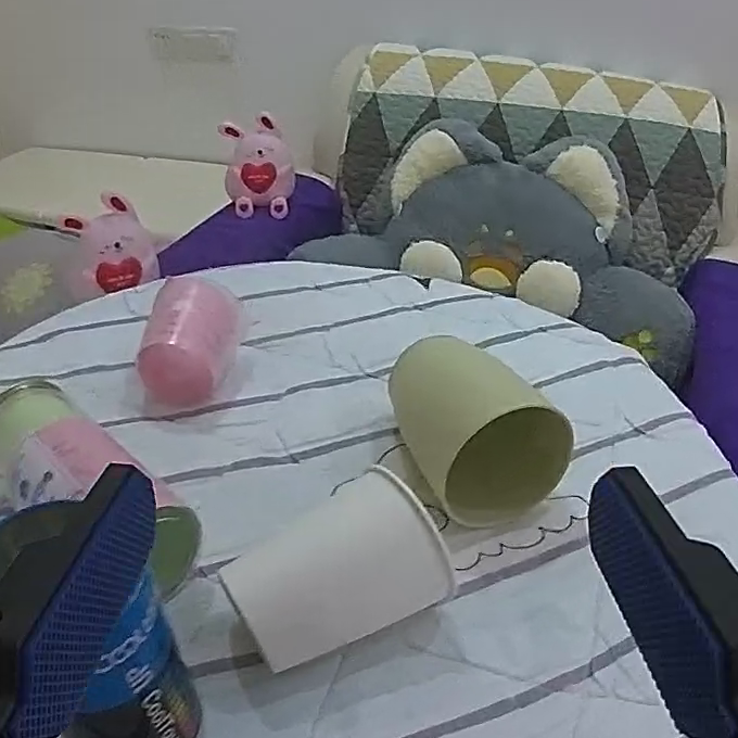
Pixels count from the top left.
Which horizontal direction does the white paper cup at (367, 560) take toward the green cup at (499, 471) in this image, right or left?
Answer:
right
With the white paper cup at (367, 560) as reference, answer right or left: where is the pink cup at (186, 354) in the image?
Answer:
left
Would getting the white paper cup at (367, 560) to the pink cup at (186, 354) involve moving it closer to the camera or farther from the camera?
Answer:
farther
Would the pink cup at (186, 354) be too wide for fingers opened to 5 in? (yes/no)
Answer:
no
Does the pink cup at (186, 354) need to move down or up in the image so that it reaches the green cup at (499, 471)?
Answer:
down
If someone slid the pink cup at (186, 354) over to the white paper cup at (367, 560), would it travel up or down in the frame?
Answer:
down
